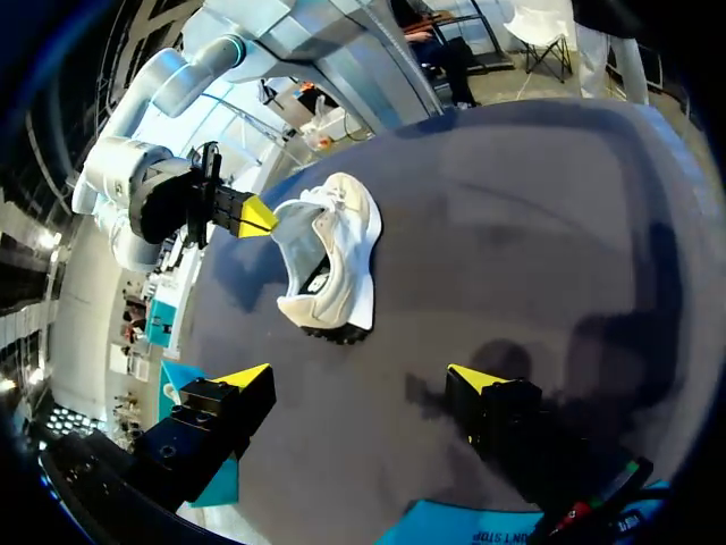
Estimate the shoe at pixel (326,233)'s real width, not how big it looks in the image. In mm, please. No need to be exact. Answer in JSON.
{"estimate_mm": 128}
